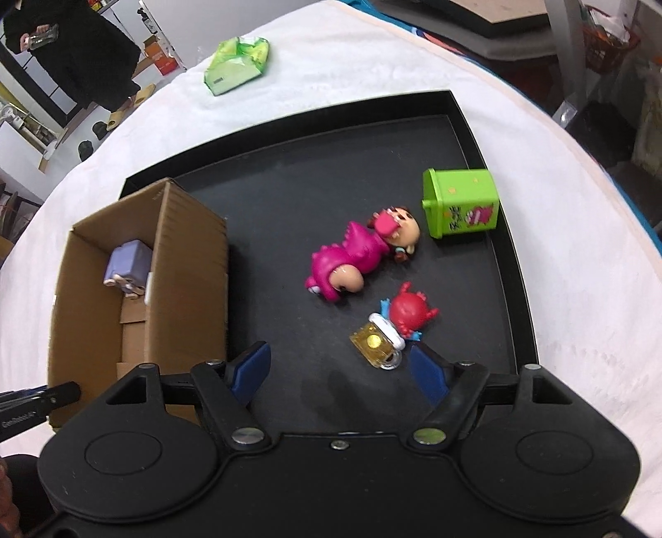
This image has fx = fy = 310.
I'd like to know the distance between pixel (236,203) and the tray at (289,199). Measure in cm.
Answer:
6.2 centimetres
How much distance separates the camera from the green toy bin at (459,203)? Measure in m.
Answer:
0.204 metres
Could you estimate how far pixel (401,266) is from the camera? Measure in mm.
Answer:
248 millimetres
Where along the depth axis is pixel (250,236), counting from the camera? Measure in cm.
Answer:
29.0 centimetres
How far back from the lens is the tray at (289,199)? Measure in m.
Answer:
0.294 metres
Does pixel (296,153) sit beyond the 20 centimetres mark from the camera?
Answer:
yes
